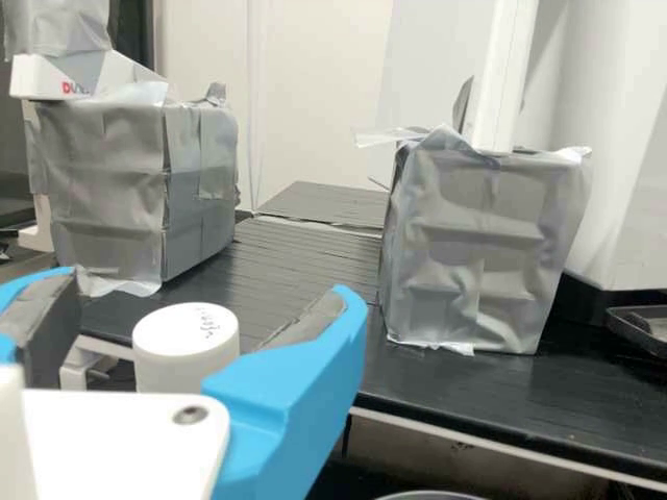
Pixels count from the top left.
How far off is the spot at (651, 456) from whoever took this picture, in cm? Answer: 19.2
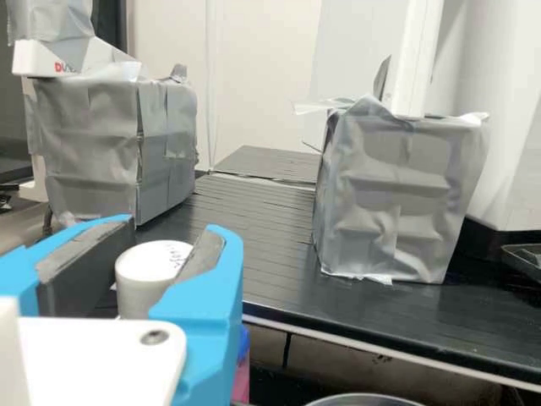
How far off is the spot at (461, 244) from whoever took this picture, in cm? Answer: 31.4
